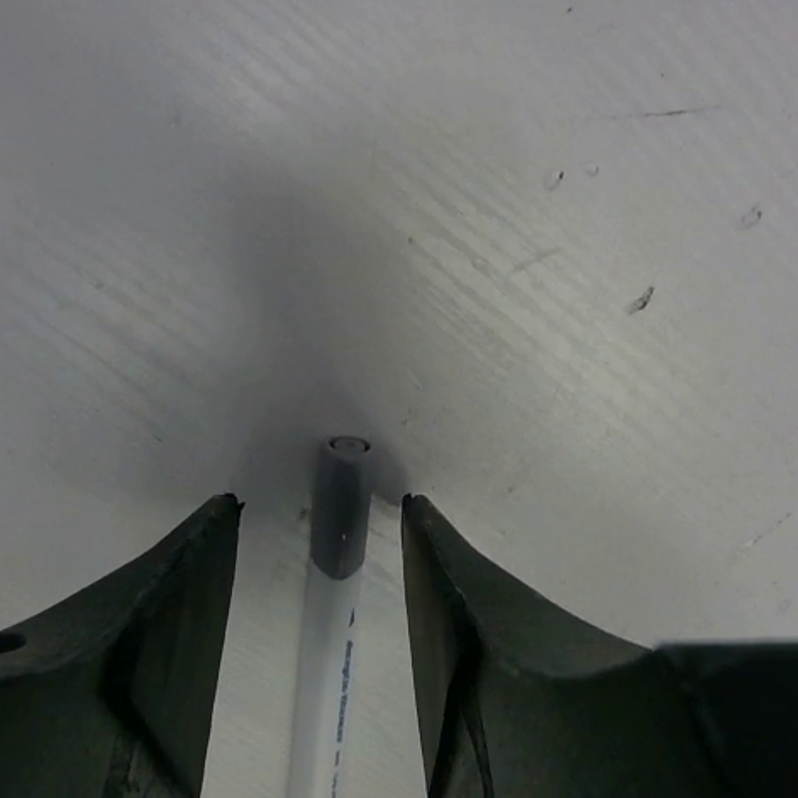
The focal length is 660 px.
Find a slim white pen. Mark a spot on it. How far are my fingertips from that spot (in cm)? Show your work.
Where the fingertips would meet: at (328, 505), depth ≈ 14.8 cm
Slim white pen: at (344, 466), depth ≈ 14.7 cm
Ahead = object depth - fingertip depth = 14.7 - 14.8 = -0.1 cm
Right of the fingertips ≈ 0.4 cm
Down from the fingertips ≈ -0.9 cm
Distance = √(ahead² + right² + down²) = √((-0.1)² + 0.4² + (-0.9)²) = 1.0 cm
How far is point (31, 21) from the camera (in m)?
0.119
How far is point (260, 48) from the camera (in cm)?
12.2
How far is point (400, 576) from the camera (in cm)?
16.2
